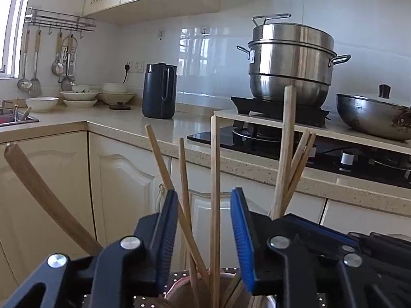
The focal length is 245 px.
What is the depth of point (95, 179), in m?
0.861
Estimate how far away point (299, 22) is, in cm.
92.2
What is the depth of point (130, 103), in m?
1.429
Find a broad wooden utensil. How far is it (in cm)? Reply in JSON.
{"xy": [49, 199], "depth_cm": 7.8}
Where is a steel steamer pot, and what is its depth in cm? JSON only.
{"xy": [292, 60], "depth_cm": 62.8}
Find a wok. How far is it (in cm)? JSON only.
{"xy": [382, 115], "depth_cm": 48.5}
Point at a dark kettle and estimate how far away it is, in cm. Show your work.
Pixel: (160, 90)
Opposite edges: (142, 89), (176, 91)
Span in pixels = sqrt((176 - 142)^2 + (91 - 89)^2) = 34 px
Physical span: about 14.1 cm
Distance from the camera = focal length * physical span / span in pixels = 245 * 14.1 / 34 = 101.6 cm
